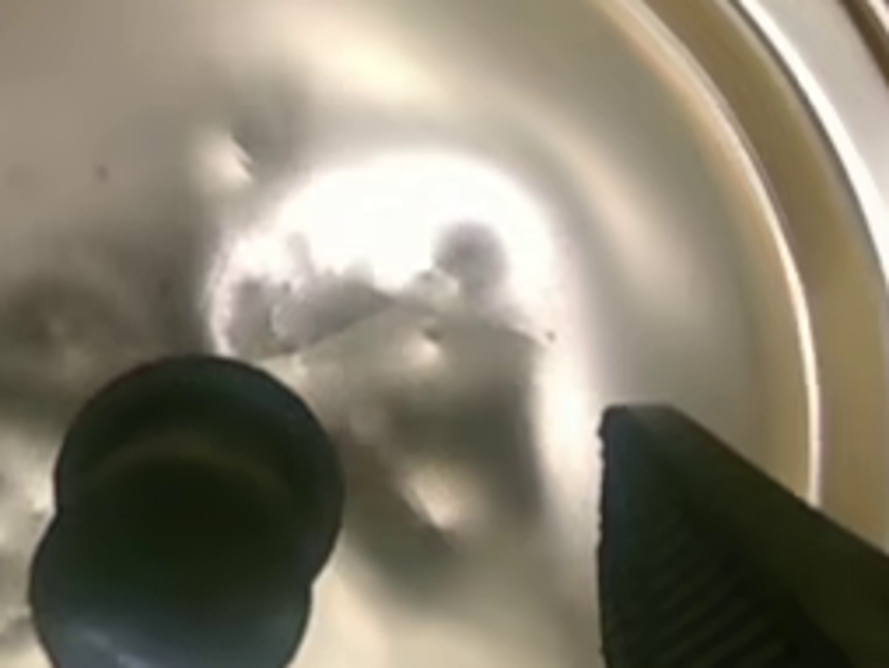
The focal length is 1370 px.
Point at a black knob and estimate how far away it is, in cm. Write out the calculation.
Position in the image: (190, 529)
Edges: (54, 498), (313, 584)
Size in pixels = √((313 - 54)² + (584 - 498)²) = 273 px
Physical size ≈ 2.3 cm
Distance from the camera = focal length · physical size / size in pixels = 1370 · 2.3 / 273 = 11.5 cm
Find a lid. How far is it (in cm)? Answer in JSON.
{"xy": [453, 22], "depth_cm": 14.1}
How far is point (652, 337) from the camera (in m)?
0.144
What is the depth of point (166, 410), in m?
0.127
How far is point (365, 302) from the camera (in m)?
0.142
